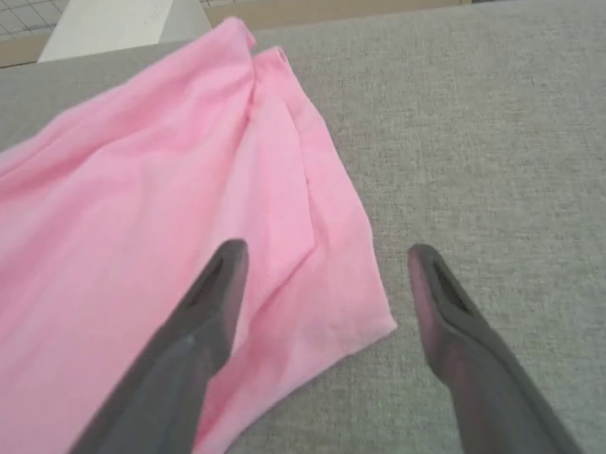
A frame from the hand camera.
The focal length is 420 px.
For the surface at (398,155) versus the surface at (368,315), the deeper object is the surface at (398,155).
From the lens, the surface at (325,373) is about 14.0 cm away.
The estimated depth of the surface at (347,267) from the camera is 14.9 cm.
Measured in 3D, the distance from the surface at (462,72) to the surface at (533,220) is 8.3 cm.
